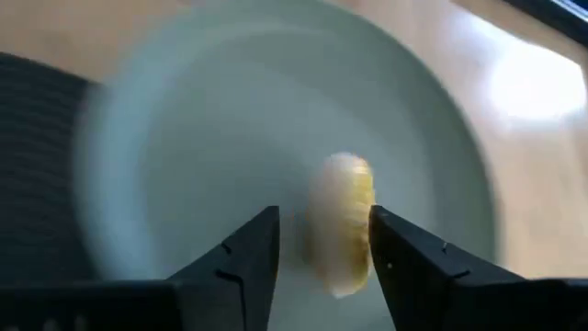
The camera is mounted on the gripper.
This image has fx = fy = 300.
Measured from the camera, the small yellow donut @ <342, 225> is 105 mm away.
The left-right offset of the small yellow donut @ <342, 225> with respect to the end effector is 6 mm to the right.
